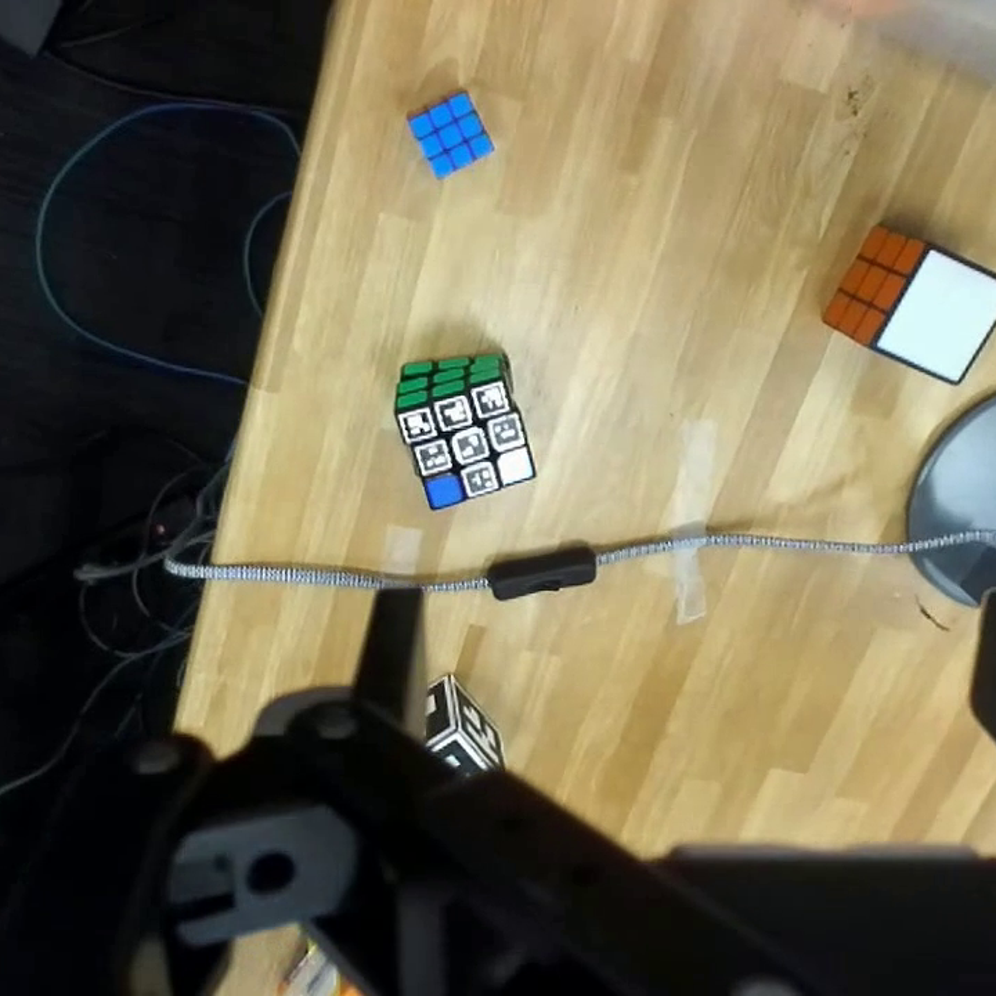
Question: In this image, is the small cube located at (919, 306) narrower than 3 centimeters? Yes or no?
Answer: no

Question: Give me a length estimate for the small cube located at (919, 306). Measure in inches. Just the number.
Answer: 3.0

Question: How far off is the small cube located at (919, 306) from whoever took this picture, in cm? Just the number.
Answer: 48.4

